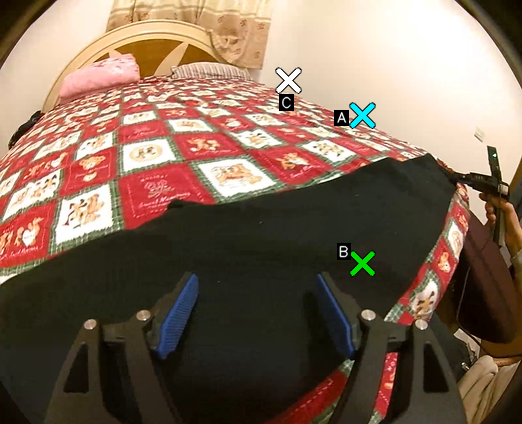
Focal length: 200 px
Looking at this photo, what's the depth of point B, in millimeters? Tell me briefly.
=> Looks like 145 mm.
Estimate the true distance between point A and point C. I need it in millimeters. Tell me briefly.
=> That's roughly 979 mm.
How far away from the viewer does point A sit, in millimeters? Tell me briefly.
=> About 1344 mm from the camera.
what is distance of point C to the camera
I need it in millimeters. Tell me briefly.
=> That's 1797 mm.
